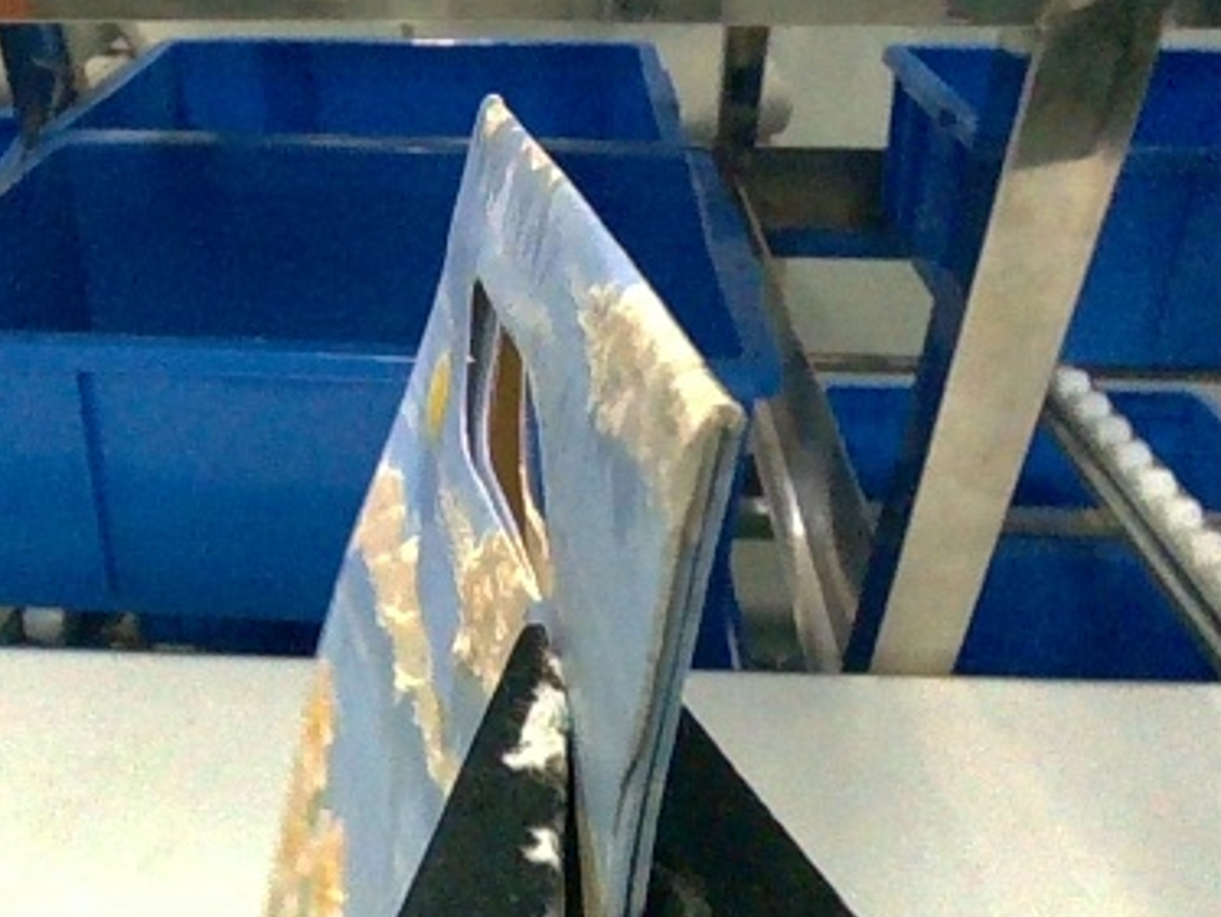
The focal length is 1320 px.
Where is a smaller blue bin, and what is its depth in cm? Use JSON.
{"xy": [197, 86], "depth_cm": 125.6}
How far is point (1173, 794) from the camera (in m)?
0.555
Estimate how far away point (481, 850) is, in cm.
7.1
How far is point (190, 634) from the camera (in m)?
0.721
